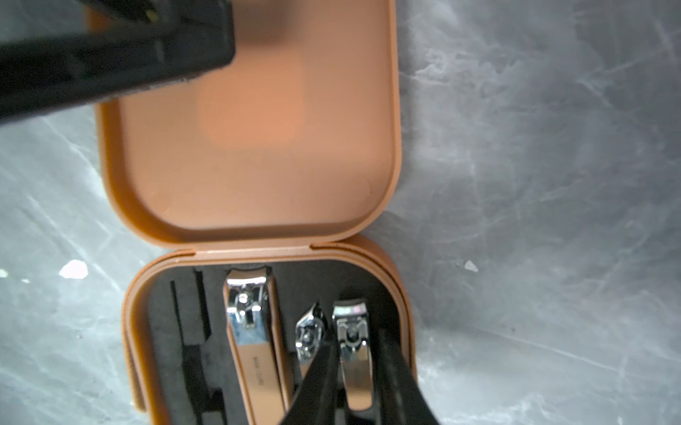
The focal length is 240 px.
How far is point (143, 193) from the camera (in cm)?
9.3
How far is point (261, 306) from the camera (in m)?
0.091
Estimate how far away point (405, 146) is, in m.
0.093
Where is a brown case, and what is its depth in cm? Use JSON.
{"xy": [258, 177], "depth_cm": 9.3}
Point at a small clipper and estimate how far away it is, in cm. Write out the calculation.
Position in the image: (354, 367)
Opposite edges: (340, 358), (371, 353)
Apparent size = √((371 - 340)² + (358 - 353)²) = 31 px
Physical size ≈ 1.2 cm
Depth = focal length · physical size / apparent size = 240 · 1.2 / 31 = 9.3 cm
